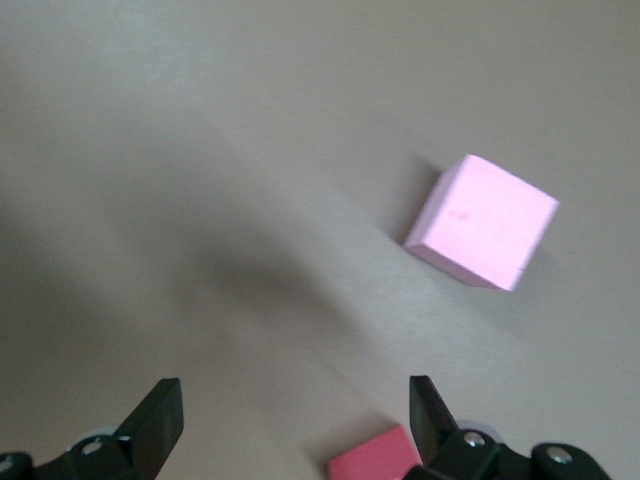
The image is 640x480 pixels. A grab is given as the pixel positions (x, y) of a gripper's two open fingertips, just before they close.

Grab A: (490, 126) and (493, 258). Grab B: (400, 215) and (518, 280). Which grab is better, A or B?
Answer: B

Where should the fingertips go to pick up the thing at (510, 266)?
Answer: [[408, 202], [531, 253]]

